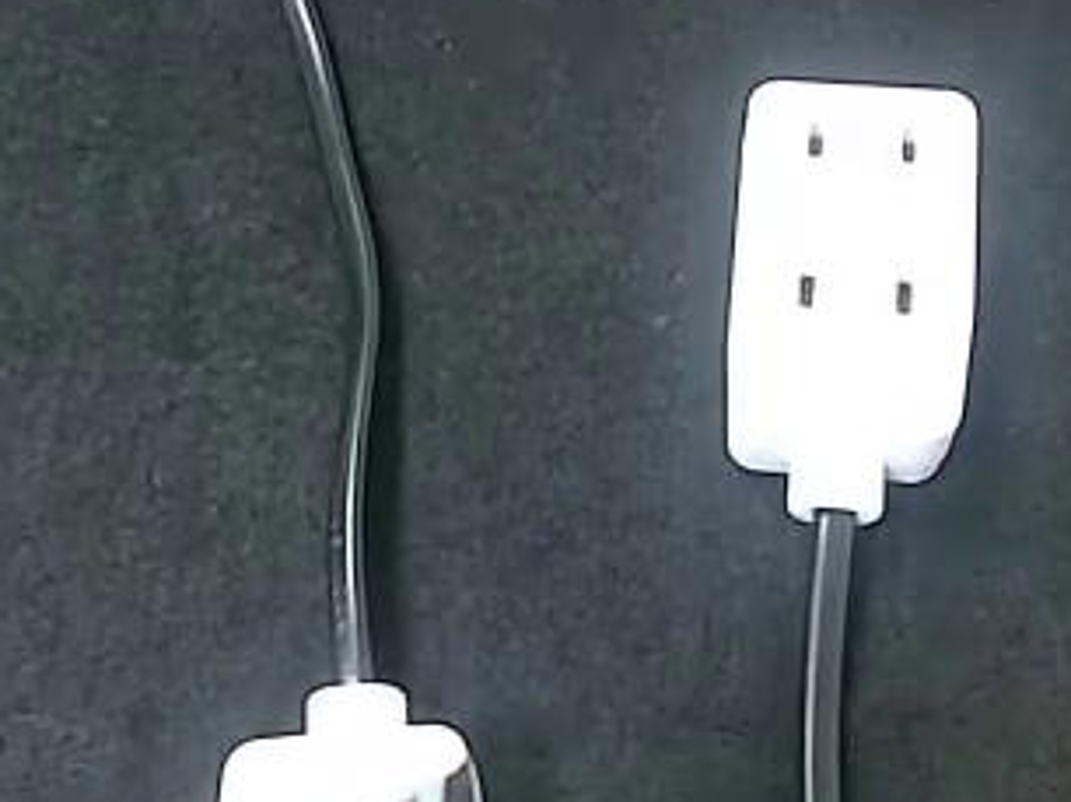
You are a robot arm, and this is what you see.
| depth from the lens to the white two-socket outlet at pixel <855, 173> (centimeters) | 19.6 |
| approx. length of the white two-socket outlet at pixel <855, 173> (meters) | 0.053 |
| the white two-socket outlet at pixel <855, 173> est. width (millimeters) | 29 |
